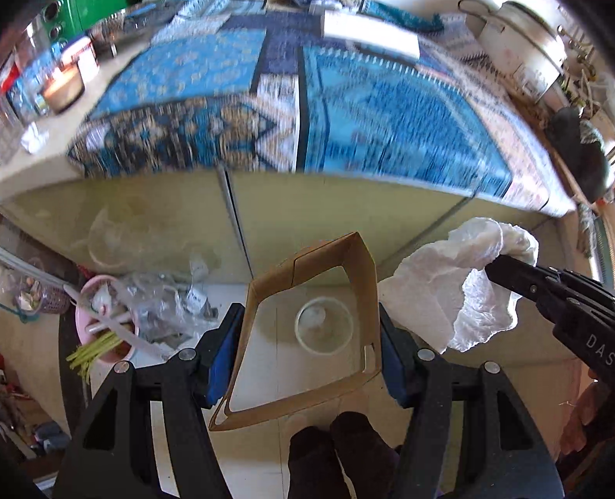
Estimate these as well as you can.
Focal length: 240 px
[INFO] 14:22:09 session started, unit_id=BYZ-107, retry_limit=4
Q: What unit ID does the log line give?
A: BYZ-107
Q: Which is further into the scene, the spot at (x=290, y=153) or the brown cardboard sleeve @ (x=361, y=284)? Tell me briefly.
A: The spot at (x=290, y=153) is more distant.
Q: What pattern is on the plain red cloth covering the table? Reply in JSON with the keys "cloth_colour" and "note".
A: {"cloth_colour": "mostly blue, with dark and white areas", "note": "The cloth is not plain red; it is a patterned, mostly blue one."}
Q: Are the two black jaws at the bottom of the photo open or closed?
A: Open, with the jaws apart
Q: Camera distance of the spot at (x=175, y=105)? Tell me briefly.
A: That's 6.3in.
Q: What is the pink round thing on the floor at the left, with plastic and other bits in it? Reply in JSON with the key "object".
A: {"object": "a pink bin or bucket holding rubbish"}
